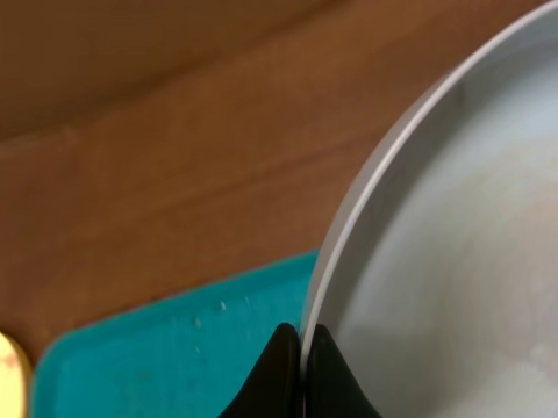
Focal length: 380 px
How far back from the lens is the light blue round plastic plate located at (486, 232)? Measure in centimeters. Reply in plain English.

I'd estimate 11.6 centimeters.

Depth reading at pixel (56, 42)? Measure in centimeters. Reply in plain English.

I'd estimate 38.6 centimeters.

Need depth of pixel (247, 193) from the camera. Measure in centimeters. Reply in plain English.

It's roughly 36.2 centimeters from the lens.

